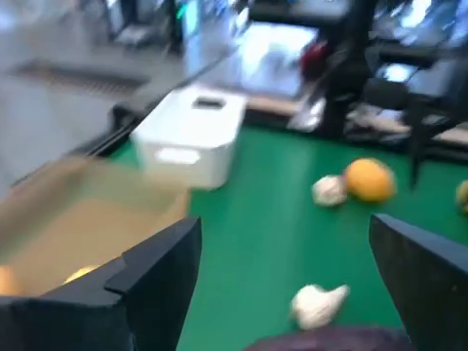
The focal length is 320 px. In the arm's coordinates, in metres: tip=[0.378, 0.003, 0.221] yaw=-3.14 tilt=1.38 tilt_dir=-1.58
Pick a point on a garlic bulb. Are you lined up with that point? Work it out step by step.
Garlic bulb: at (317, 302)
Where the gripper would land if it went straight down: below the picture
Offset right in the picture ≈ 0.060 m
Offset up in the picture ≈ 0.111 m
Picture right, in the arm's axes = (cos(yaw), sin(yaw)) = (cos(-3.14), sin(-3.14)) = (-1.000, -0.002)
Picture up, in the arm's axes = (-sin(yaw), cos(yaw)) = (0.002, -1.000)
Move = offset right × picture right + offset up × picture up = 0.060 × (-1.000, -0.002) + 0.111 × (0.002, -1.000) = (-0.060, -0.111) m
New position = tip + move = (0.378, 0.003) + (-0.060, -0.111) = (0.318, -0.108) m
Length of the move = √((-0.060)² + (-0.111)²) = 0.126 m
Lined up (within 0.02 m)? 0.126 ≥ 0.02, so no
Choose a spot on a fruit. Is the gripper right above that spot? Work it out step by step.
Fruit: at (369, 175)
Where the gripper would land if it went straight down: below the picture
Offset right in the picture ≈ 0.167 m
Offset up in the picture ≈ 0.318 m
Picture right, in the arm's axes = (cos(yaw), sin(yaw)) = (cos(-3.14), sin(-3.14)) = (-1.000, -0.002)
Picture up, in the arm's axes = (-sin(yaw), cos(yaw)) = (0.002, -1.000)
Move = offset right × picture right + offset up × picture up = 0.167 × (-1.000, -0.002) + 0.318 × (0.002, -1.000) = (-0.166, -0.318) m
New position = tip + move = (0.378, 0.003) + (-0.166, -0.318) = (0.212, -0.315) m
Length of the move = √((-0.166)² + (-0.318)²) = 0.359 m
Lined up (within 0.02 m)? 0.359 ≥ 0.02, so no
